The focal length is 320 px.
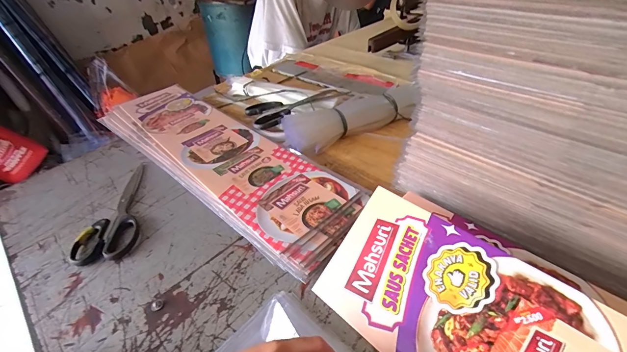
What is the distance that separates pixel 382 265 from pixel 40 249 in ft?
1.373

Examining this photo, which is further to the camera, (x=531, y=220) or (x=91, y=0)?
(x=91, y=0)

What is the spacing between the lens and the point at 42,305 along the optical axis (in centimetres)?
33.3

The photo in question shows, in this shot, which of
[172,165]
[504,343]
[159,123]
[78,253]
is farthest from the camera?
[159,123]

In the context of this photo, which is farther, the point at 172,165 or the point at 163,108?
the point at 163,108

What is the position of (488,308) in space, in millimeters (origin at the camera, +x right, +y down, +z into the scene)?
(133, 101, 243)

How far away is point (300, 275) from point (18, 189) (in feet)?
1.637

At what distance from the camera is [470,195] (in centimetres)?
33.3

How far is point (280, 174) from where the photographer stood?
16.97 inches

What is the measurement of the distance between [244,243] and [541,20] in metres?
0.343

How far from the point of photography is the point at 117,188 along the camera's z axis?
476 mm

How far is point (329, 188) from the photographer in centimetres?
39.8

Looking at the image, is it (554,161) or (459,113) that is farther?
(459,113)

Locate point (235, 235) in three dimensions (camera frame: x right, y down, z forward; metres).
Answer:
(-0.095, 0.072, 0.387)

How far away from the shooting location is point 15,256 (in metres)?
0.392

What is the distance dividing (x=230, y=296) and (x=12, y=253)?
303 mm

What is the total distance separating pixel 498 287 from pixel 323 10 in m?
1.032

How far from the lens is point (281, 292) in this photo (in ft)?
1.049

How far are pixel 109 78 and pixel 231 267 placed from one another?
91.28 inches

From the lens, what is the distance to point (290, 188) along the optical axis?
40.9cm

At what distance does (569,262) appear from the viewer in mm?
292

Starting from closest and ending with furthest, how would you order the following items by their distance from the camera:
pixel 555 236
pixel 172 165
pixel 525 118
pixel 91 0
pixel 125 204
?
pixel 525 118 < pixel 555 236 < pixel 125 204 < pixel 172 165 < pixel 91 0

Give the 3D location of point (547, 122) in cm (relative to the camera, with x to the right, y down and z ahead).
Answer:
(18.5, -4.2, 25.2)
